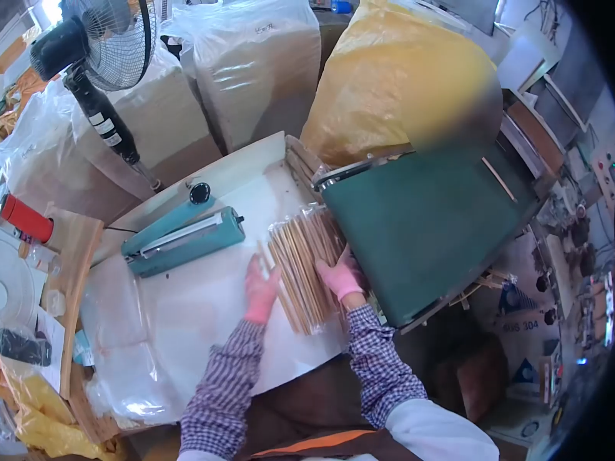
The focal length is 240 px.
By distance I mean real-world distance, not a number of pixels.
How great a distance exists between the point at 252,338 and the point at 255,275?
12.9 cm

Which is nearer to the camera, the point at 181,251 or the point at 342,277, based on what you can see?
the point at 342,277

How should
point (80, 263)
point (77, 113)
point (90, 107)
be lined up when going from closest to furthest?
point (90, 107)
point (80, 263)
point (77, 113)

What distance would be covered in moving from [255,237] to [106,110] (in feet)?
1.612

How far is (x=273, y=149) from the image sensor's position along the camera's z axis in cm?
56.8

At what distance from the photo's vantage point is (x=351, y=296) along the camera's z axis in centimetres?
42.6

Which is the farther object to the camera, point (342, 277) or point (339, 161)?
point (339, 161)

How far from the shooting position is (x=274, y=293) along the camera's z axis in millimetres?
451

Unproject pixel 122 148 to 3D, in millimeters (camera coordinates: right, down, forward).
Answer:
(-473, -216, 451)

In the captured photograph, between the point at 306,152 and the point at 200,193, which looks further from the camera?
the point at 306,152

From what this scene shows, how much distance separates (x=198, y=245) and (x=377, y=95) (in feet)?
1.811

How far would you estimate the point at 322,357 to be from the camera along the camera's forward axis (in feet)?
1.548

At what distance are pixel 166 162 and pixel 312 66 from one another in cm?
71.5

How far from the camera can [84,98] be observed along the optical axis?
0.281m

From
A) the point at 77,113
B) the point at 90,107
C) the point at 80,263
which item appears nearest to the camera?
the point at 90,107

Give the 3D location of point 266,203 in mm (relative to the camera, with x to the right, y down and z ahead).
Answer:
(-106, -70, 610)

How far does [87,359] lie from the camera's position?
0.362m

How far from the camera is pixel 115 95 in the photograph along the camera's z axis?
1.629ft

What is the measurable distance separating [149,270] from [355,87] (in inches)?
27.53

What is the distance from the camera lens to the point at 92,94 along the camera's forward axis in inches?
11.28

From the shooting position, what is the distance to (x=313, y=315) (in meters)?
0.491

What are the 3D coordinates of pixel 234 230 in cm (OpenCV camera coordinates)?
(-16.7, 0.1, 52.6)

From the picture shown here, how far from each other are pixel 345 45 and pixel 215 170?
1.480 ft
